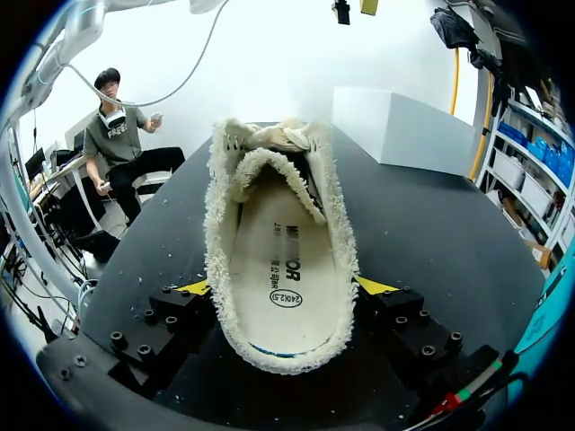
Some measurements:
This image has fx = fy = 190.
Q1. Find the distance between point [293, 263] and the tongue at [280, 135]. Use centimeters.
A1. approx 12.0 centimeters

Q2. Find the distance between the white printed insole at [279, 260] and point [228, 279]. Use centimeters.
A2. approx 3.9 centimeters

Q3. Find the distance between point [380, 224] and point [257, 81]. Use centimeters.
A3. approx 140.2 centimeters

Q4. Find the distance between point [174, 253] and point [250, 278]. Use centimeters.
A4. approx 9.4 centimeters

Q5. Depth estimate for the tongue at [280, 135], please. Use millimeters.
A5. Roughly 170 millimeters.

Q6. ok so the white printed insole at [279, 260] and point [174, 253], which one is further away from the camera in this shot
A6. That's point [174, 253].

